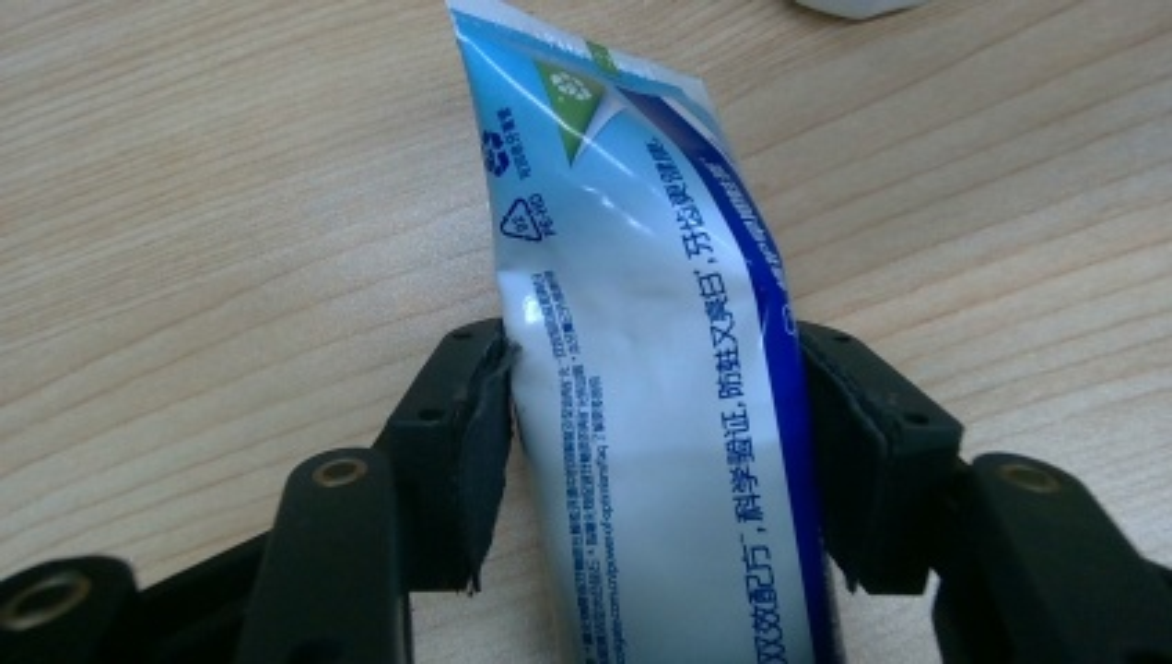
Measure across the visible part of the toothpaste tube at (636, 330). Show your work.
Physical size ≈ 3.5 cm
Edge pixels: (520, 350), (787, 306)
Apparent size = √((787 − 520)² + (350 − 306)²) = 271 px
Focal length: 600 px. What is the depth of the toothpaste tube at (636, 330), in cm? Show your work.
Distance = focal length × physical size / apparent size = 600 × 3.5 / 271 = 7.7 cm
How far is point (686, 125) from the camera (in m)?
0.080
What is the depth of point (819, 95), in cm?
12.0
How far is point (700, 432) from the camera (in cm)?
8.3
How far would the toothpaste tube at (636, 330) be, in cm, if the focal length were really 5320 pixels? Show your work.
Distance = focal length × physical size / apparent size = 5320 × 3.5 / 271 = 68.7 cm
